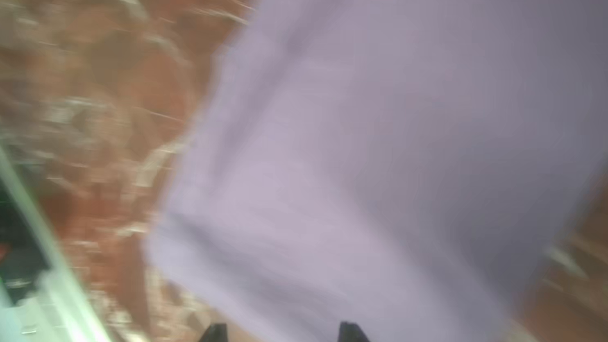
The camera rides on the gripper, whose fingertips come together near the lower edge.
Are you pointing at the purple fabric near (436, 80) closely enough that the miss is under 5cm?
No.
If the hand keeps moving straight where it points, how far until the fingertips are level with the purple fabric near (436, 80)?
13.3cm.
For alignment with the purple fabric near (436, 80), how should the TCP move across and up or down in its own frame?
10.2cm to the right, 6.2cm up.
